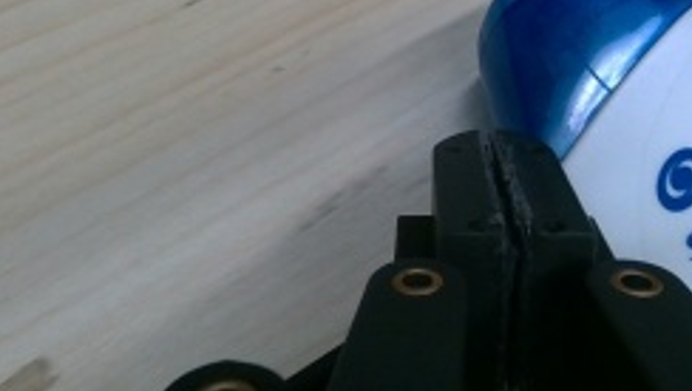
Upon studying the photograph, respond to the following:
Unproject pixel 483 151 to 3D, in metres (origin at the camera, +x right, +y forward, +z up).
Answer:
(0.022, 0.095, 0.007)

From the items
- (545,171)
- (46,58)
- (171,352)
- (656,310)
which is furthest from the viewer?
(46,58)

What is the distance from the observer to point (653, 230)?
3.90 inches

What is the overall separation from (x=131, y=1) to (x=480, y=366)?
11.2 cm

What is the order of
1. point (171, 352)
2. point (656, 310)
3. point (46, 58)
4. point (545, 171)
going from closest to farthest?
point (656, 310), point (545, 171), point (171, 352), point (46, 58)

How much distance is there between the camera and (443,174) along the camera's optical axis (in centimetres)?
8.9

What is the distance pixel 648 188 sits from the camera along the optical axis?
0.103 m

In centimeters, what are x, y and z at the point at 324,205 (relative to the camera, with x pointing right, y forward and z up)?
(-0.4, 12.4, -0.2)

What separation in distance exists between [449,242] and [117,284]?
71 millimetres

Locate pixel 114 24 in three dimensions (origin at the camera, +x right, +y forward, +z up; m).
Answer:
(-0.050, 0.141, 0.038)

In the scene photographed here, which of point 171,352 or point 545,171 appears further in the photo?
point 171,352

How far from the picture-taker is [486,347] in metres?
0.078

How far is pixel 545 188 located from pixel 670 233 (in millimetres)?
35

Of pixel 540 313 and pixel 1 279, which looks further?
pixel 1 279

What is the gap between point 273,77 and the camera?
0.135m

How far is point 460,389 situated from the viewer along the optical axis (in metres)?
0.056

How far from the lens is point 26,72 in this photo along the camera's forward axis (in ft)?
0.450

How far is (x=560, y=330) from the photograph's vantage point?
0.247ft

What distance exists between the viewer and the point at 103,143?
0.429 ft

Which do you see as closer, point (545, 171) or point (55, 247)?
point (545, 171)

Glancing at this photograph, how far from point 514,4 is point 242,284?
2.79 inches

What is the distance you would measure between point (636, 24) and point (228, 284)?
8.9cm
